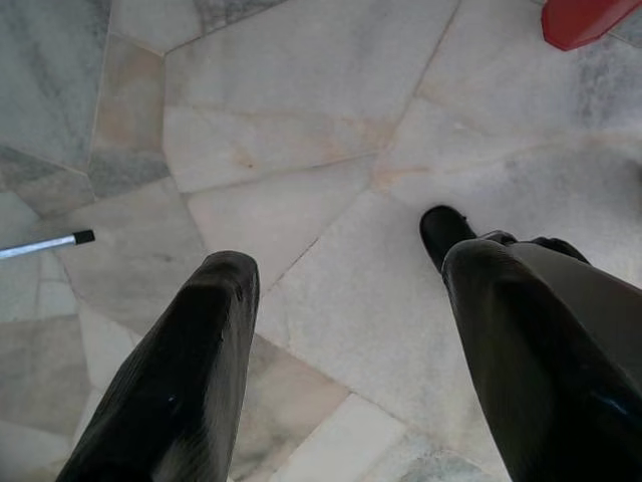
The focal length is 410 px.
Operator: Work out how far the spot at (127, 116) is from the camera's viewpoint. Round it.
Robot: 68 centimeters.
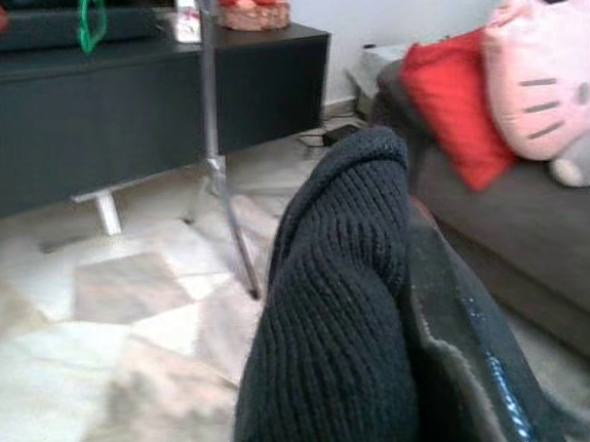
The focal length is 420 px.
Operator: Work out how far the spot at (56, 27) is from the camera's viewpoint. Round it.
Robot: 97 centimeters.
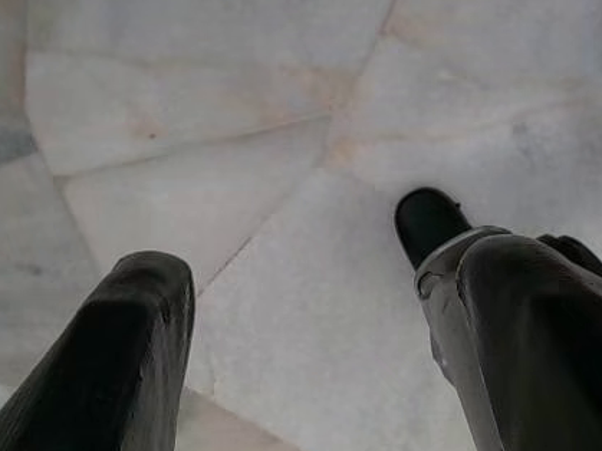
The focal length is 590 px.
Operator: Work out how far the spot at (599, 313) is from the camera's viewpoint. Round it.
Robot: 7 centimeters.
